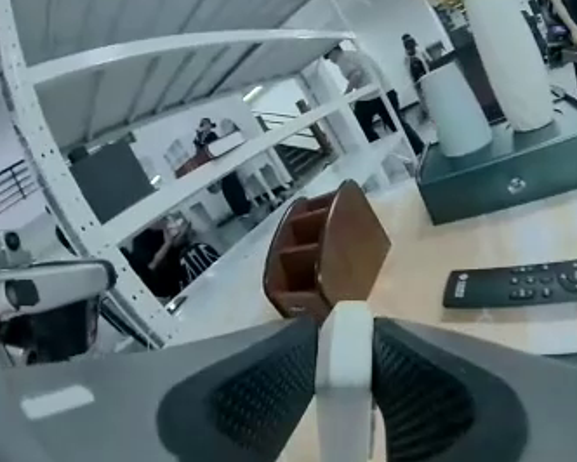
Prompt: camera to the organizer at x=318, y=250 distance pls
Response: 27.6 centimeters.

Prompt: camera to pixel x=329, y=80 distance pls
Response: 199.1 centimeters.

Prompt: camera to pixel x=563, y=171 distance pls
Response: 18.9 centimeters.

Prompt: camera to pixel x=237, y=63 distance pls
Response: 118.0 centimeters.

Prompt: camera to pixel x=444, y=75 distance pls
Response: 26.5 centimeters.

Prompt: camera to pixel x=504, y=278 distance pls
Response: 17.5 centimeters.

